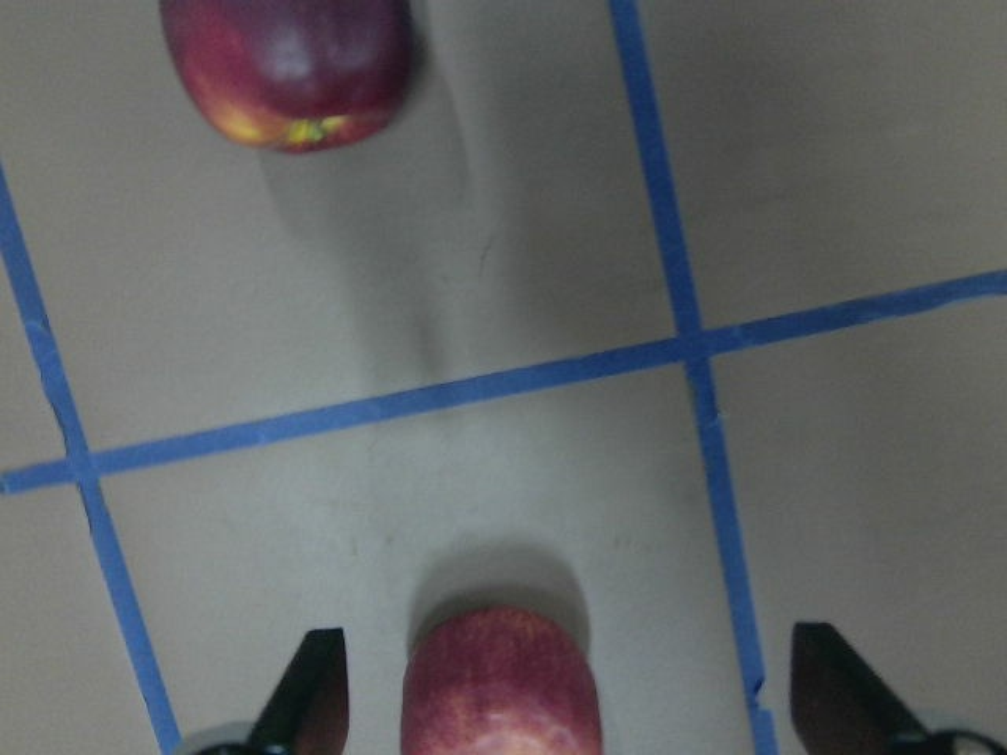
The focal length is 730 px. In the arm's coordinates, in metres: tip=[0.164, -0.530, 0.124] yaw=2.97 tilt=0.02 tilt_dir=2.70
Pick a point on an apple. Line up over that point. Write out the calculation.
Apple: at (497, 683)
Going straight down, the gripper lands at: (535, 489)
Error right in the image ≈ -0.016 m
Error up in the image ≈ -0.058 m
Image right, in the arm's axes = (cos(yaw), sin(yaw)) = (cos(2.97), sin(2.97)) = (-0.985, 0.171)
Image up, in the arm's axes = (-sin(yaw), cos(yaw)) = (-0.171, -0.985)
Move = error right · image right + error up · image up = -0.016 · (-0.985, 0.171) + (-0.058) · (-0.171, -0.985) = (0.026, 0.054) m
Target = tip + move = (0.164, -0.530) + (0.026, 0.054) = (0.190, -0.476) m
Distance to move = √(0.026² + 0.054²) = 0.060 m
Lined up already (within 0.02 m)? 0.060 ≥ 0.02, so no
